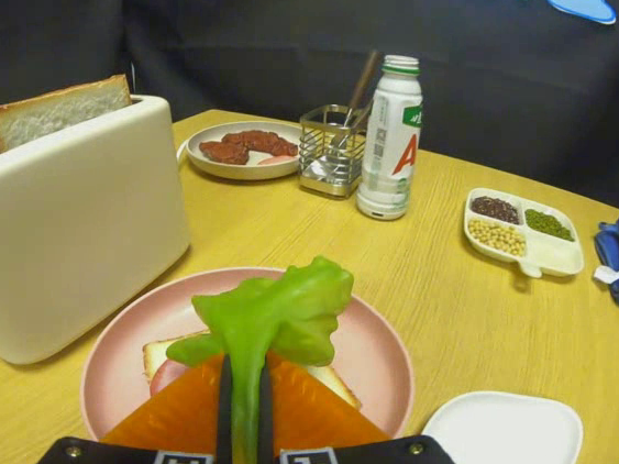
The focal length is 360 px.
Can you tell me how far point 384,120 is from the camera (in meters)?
0.356

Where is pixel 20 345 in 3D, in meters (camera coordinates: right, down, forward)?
(-0.201, 0.100, 0.185)

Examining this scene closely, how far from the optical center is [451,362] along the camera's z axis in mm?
253

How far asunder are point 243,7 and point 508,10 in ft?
1.916

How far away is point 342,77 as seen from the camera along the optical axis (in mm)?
694

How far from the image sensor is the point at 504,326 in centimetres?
28.4

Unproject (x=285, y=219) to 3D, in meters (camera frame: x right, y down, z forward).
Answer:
(-0.028, -0.017, 0.419)

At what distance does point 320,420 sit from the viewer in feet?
0.313

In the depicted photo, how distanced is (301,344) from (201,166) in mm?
391

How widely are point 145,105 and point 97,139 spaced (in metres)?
0.053

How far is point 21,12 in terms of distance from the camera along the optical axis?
1.548 feet

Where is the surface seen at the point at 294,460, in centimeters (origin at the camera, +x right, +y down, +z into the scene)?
(-0.1, 6.1, 6.8)

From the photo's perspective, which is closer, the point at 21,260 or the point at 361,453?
the point at 361,453

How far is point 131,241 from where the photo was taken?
0.256 m

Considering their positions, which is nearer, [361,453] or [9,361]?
[361,453]

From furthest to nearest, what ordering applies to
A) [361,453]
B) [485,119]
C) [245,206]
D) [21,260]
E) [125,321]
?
[485,119] → [245,206] → [125,321] → [21,260] → [361,453]

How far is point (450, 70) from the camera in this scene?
0.603 m

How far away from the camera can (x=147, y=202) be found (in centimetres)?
26.1

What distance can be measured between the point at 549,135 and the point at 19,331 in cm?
85.0

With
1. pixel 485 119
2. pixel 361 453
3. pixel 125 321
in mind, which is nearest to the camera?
pixel 361 453

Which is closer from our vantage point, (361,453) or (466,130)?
(361,453)

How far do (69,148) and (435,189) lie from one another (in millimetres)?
455

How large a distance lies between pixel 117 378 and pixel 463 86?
741mm
